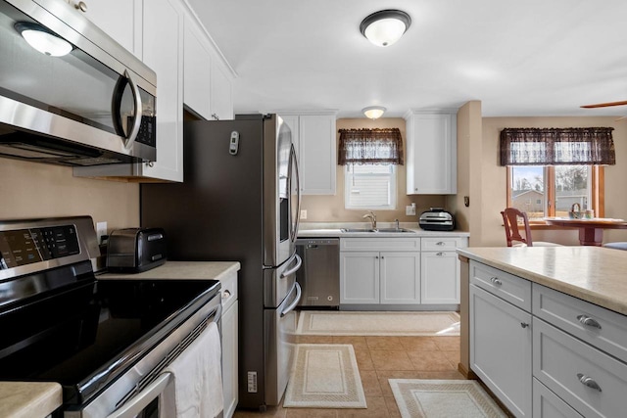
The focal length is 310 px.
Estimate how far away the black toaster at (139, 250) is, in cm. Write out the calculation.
Opposite edges: (105, 250), (166, 250)
Real size ~ 28.4 cm
Apparent size = 166 - 105 = 61 px
Distance = focal length * real size / apparent size = 310 * 28.4 / 61 = 144.3 cm
